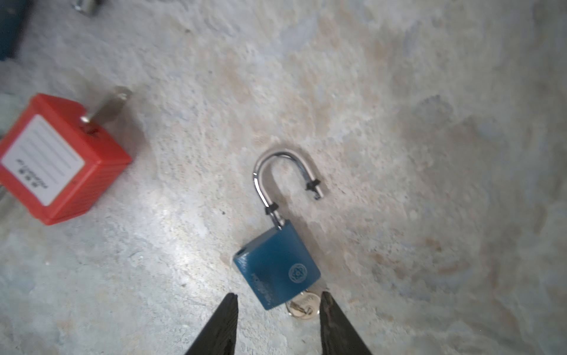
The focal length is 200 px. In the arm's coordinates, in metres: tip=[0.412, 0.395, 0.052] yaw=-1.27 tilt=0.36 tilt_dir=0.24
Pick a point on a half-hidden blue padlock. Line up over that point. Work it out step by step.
Half-hidden blue padlock: at (274, 261)
Going straight down, the gripper lands at: (270, 286)
Offset right in the image ≈ 0.003 m
Offset up in the image ≈ 0.013 m
Image right, in the arm's axes = (cos(yaw), sin(yaw)) = (cos(-1.27), sin(-1.27)) = (0.296, -0.955)
Image up, in the arm's axes = (-sin(yaw), cos(yaw)) = (0.955, 0.296)
Move = offset right × image right + offset up × image up = 0.003 × (0.296, -0.955) + 0.013 × (0.955, 0.296) = (0.013, 0.001) m
Target = tip + move = (0.412, 0.395) + (0.013, 0.001) = (0.425, 0.396) m
Distance to move = √(0.013² + 0.001²) = 0.013 m
Lined up already (within 0.02 m)? 0.013 < 0.02, so yes
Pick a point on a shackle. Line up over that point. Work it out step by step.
Shackle: at (274, 153)
Going straight down, the gripper lands at: (270, 286)
Offset right in the image ≈ 0.003 m
Offset up in the image ≈ 0.067 m
Image right, in the arm's axes = (cos(yaw), sin(yaw)) = (cos(-1.27), sin(-1.27)) = (0.296, -0.955)
Image up, in the arm's axes = (-sin(yaw), cos(yaw)) = (0.955, 0.296)
Move = offset right × image right + offset up × image up = 0.003 × (0.296, -0.955) + 0.067 × (0.955, 0.296) = (0.065, 0.017) m
Target = tip + move = (0.412, 0.395) + (0.065, 0.017) = (0.477, 0.412) m
Distance to move = √(0.065² + 0.017²) = 0.067 m
Lined up already (within 0.02 m)? 0.067 ≥ 0.02, so no
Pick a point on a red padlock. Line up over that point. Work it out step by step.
Red padlock: at (63, 159)
Going straight down, the gripper lands at: (270, 286)
Offset right in the image ≈ -0.095 m
Offset up in the image ≈ 0.064 m
Image right, in the arm's axes = (cos(yaw), sin(yaw)) = (cos(-1.27), sin(-1.27)) = (0.296, -0.955)
Image up, in the arm's axes = (-sin(yaw), cos(yaw)) = (0.955, 0.296)
Move = offset right × image right + offset up × image up = -0.095 × (0.296, -0.955) + 0.064 × (0.955, 0.296) = (0.033, 0.110) m
Target = tip + move = (0.412, 0.395) + (0.033, 0.110) = (0.445, 0.505) m
Distance to move = √(0.033² + 0.110²) = 0.115 m
Lined up already (within 0.02 m)? 0.115 ≥ 0.02, so no
